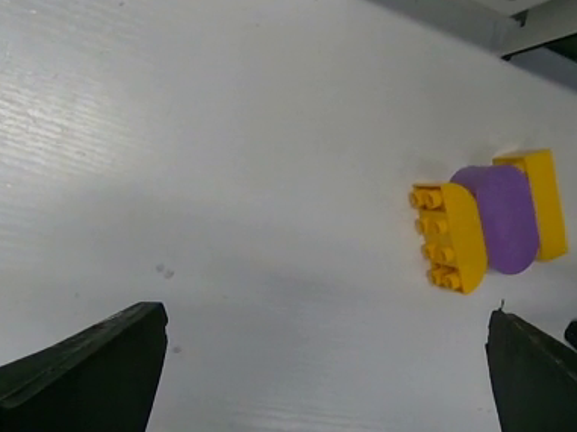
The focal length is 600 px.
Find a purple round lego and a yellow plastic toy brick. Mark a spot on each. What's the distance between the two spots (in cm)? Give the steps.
Purple round lego: pixel (500, 188), depth ≈ 32.8 cm
Yellow plastic toy brick: pixel (449, 220), depth ≈ 31.9 cm
Offset across the image ≈ 3.5 cm
Depth offset = 32.8 - 31.9 = 0.9 cm
Distance = √(offset across the image² + depth offset²) = √(3.5² + 0.9²) = 3.6 cm
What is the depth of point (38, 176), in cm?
26.7
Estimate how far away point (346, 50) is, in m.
0.318
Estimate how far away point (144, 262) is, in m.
0.290
